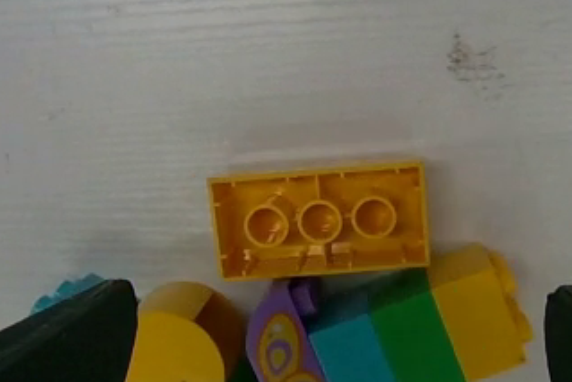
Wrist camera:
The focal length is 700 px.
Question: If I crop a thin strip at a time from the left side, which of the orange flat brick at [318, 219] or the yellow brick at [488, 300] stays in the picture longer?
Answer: The yellow brick

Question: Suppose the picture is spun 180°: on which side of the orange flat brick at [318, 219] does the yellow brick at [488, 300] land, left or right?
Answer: Left

